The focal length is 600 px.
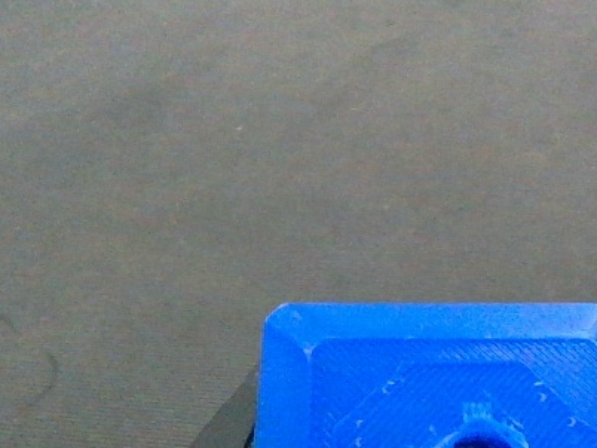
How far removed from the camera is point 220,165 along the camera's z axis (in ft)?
1.69

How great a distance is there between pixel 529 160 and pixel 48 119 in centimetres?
47.1

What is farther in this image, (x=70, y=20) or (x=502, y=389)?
(x=70, y=20)

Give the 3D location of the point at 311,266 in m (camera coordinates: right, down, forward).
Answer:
(0.009, 0.028, 0.394)

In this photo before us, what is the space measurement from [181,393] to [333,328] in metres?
0.28

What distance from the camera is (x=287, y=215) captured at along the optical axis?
0.44 meters

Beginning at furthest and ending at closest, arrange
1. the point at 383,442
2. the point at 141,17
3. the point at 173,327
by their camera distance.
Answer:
1. the point at 141,17
2. the point at 173,327
3. the point at 383,442

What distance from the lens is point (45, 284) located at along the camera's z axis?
0.43 metres

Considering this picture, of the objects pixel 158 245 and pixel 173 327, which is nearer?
pixel 173 327

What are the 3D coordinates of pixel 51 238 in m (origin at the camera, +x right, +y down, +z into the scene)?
(-0.181, 0.011, 0.471)

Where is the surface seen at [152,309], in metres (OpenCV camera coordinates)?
(-0.090, 0.054, 0.390)

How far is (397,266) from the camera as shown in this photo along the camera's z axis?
0.38m

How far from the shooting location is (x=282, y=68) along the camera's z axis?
2.115ft

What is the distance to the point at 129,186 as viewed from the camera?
511 millimetres

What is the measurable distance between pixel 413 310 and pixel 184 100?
58.4 centimetres

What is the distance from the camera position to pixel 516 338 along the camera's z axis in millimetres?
67

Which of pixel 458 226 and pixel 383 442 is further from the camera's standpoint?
pixel 458 226

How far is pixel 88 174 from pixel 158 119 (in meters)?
0.10

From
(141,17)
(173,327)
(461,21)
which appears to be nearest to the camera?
(173,327)

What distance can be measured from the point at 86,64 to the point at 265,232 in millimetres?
425

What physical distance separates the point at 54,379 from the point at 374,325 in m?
0.33

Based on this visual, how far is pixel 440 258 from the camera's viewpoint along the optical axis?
1.241 feet

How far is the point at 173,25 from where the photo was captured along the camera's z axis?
801 mm
